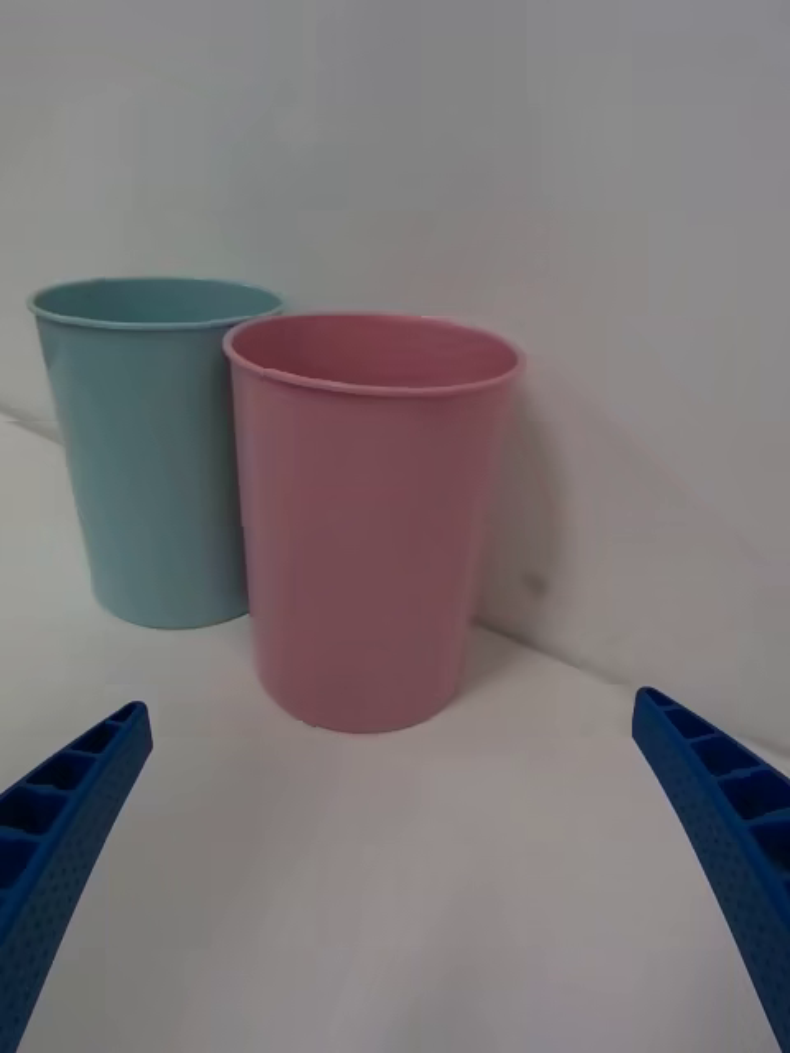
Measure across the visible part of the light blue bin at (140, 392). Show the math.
Actual span ~ 26.2 cm
Opposite edges: (155, 278), (155, 626)
Span in pixels = 626 - 278 = 348 px
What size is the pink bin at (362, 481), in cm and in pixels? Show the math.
Actual span ~ 26.3 cm
Opposite edges: (372, 315), (372, 731)
Span in pixels = 731 - 315 = 416 px
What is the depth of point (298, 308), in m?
0.48
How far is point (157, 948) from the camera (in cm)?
28.2
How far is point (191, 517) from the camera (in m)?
0.43
